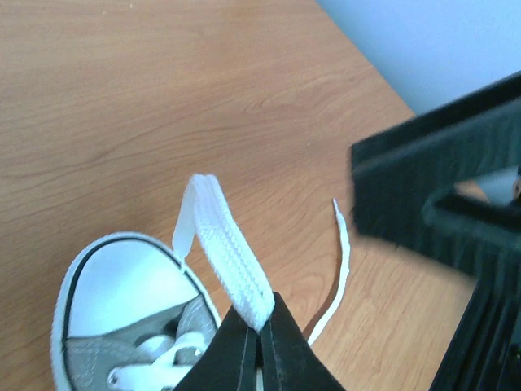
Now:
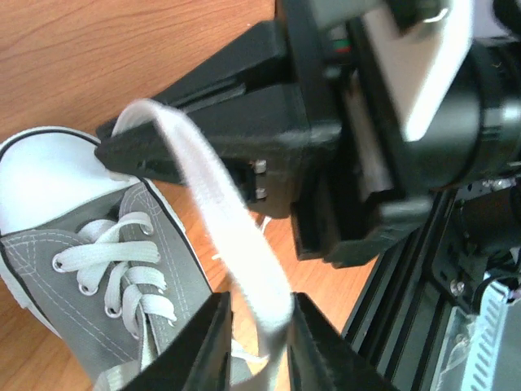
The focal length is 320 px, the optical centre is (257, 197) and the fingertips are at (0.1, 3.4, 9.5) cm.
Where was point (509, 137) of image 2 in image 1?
out of view
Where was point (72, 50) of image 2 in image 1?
[159, 157]
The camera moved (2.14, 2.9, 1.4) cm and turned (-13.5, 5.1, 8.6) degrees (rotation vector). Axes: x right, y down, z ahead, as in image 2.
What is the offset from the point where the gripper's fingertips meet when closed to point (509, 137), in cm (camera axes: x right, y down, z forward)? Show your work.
Same point in image 1: out of view, so can't triangulate
Depth by eye ≈ 10.4 cm
Right of the camera = (x − centre x) × depth / focal length = (509 − 257) × 10.4 / 320 = 8.2 cm
Down from the camera = (y − centre y) × depth / focal length = (137 − 197) × 10.4 / 320 = -1.9 cm
From the fingertips = (right, down, depth) − fingertips = (8.2, -1.9, 10.4) − (0.1, 3.4, 9.5) = (8.1, -5.3, 0.9) cm
Between the fingers? no
